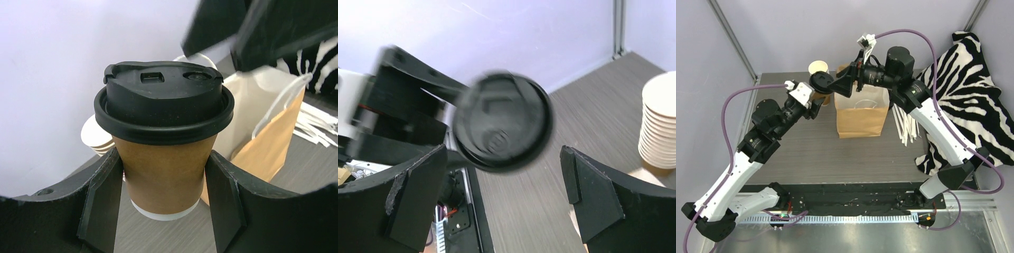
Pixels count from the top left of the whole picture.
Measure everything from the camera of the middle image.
Along the approach direction, how far must the gripper still advance to reach the blurred lid @ (502, 121)?
1.0 inches
